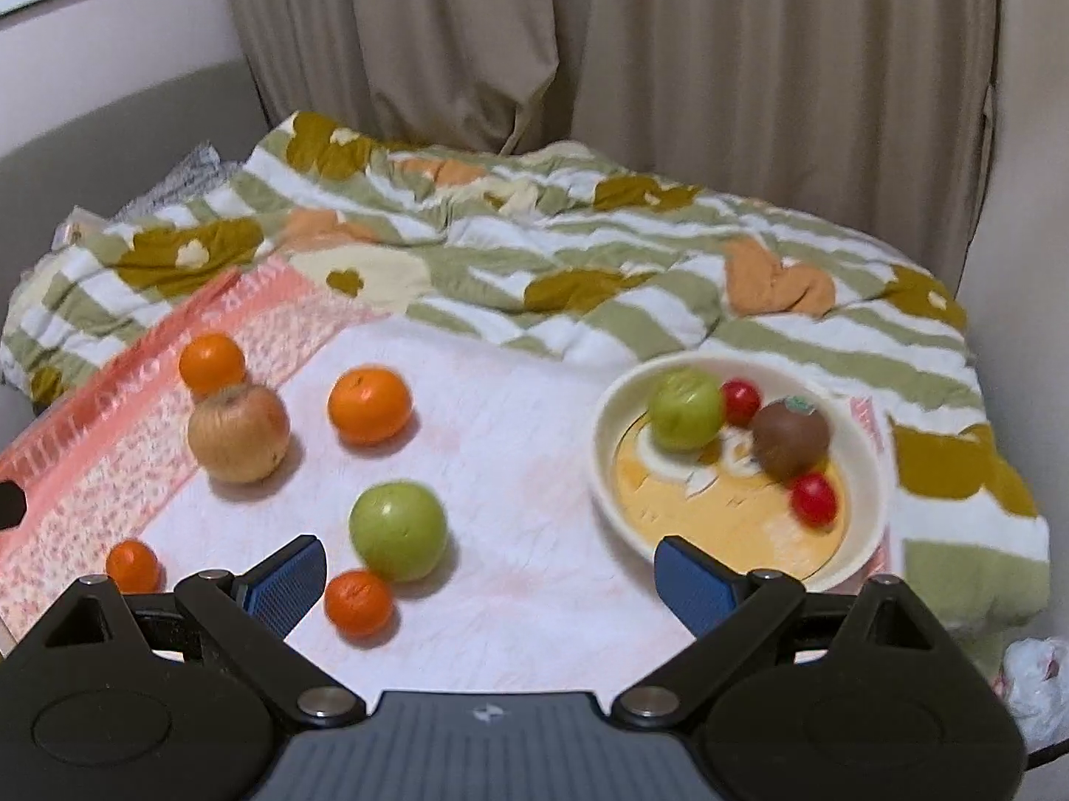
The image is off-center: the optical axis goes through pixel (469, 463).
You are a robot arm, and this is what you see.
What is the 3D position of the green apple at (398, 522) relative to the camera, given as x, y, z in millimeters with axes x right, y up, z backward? [-45, -57, -277]
